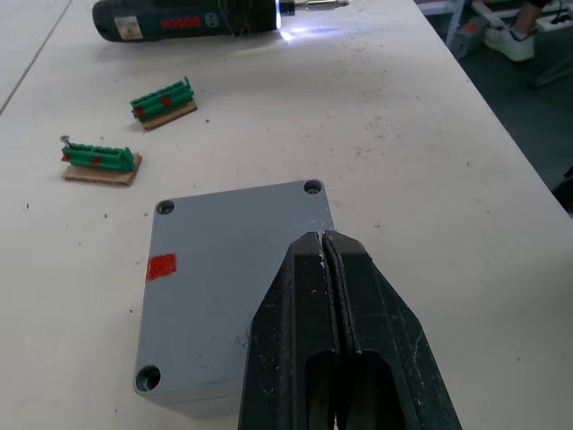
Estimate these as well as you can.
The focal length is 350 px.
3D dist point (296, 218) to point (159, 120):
17.8 centimetres
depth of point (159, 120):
26.7 centimetres
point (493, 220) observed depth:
20.0 centimetres
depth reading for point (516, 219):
20.0 centimetres
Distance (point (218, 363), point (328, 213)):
6.5 centimetres
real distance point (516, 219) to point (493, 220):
1.3 centimetres
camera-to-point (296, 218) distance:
13.8 centimetres
